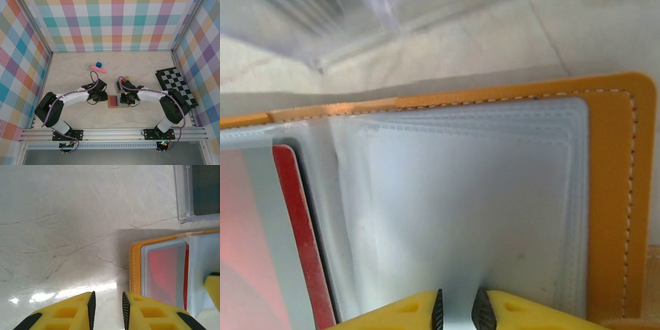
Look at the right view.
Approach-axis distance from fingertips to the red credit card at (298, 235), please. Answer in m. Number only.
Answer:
0.014
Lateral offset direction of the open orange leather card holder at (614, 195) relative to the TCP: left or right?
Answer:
right
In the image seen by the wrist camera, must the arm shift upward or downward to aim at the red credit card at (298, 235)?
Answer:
up
